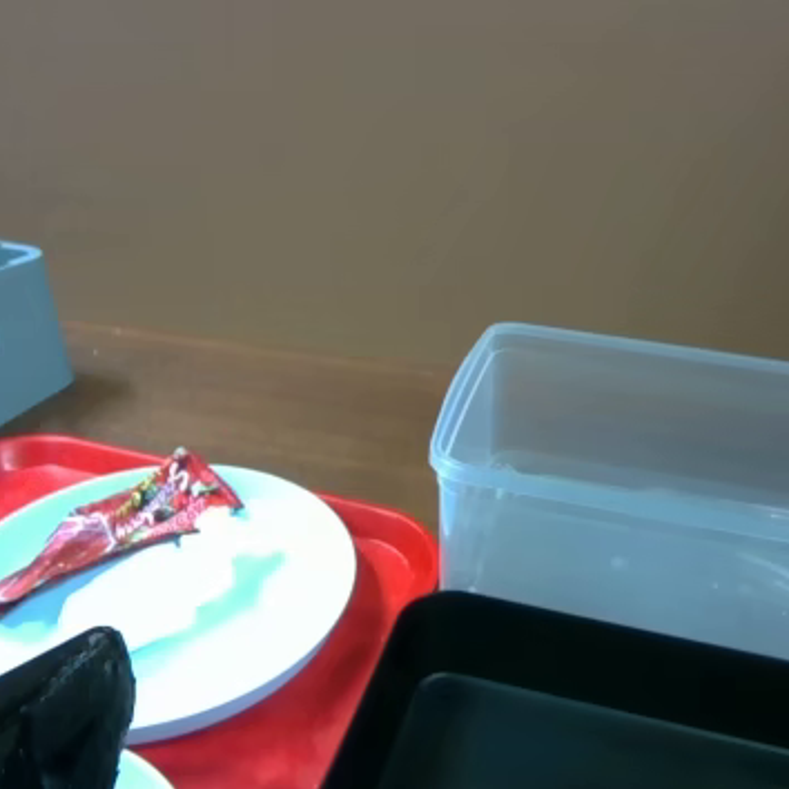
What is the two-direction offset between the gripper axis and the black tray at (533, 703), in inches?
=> right 0.9, down 7.2
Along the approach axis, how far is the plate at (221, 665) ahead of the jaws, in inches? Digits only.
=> 6.5
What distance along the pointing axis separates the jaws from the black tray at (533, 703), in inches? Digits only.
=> 6.4
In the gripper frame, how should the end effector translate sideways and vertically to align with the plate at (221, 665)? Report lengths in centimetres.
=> left 11.3, down 16.4
